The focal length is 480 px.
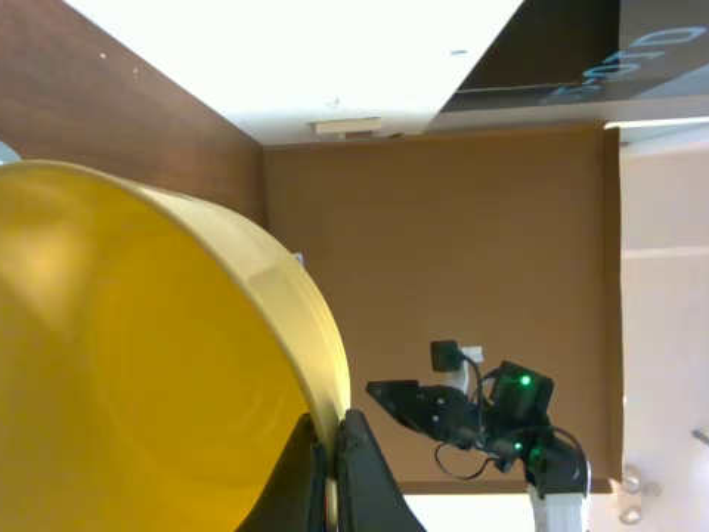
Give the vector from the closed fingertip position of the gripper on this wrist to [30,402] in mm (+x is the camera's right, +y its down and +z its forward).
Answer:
(-97, 9, 50)

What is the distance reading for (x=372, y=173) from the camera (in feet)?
3.64

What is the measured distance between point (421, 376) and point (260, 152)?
2.067ft

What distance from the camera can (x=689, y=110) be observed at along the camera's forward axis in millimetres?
1081

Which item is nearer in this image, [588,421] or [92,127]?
[92,127]

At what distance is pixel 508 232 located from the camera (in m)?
1.11

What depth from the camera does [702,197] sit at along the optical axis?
2.08 metres

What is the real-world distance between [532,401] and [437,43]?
1.493ft

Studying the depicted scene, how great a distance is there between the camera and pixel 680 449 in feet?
7.79

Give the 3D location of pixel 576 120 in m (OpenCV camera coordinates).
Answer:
(0.500, -0.328, 1.097)

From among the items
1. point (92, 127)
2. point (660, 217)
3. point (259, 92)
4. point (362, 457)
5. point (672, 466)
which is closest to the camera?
point (362, 457)

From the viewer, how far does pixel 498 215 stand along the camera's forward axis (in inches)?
43.69

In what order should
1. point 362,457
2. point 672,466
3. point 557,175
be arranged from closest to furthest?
point 362,457
point 557,175
point 672,466

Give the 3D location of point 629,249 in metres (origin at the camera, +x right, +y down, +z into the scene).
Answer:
(1.198, -0.074, 2.127)

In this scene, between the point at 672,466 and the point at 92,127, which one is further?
the point at 672,466

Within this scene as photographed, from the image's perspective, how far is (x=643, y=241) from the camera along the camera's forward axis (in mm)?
2115

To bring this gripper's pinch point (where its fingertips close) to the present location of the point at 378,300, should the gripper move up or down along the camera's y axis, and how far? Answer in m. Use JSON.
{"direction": "down", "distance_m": 0.047}

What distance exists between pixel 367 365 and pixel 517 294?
38.6 centimetres

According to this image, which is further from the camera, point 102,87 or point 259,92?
point 259,92

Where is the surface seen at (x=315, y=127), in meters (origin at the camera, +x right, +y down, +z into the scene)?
(-0.077, -0.270, 0.936)

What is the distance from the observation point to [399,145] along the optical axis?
110.3 cm

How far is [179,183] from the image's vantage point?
56.6 centimetres

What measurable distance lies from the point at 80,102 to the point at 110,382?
0.970ft

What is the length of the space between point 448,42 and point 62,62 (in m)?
0.37

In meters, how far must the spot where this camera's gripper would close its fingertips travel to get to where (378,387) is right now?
0.58

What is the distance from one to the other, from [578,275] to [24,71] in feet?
3.62

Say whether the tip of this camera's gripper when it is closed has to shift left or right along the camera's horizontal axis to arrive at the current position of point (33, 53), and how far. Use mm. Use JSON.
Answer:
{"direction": "left", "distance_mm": 212}
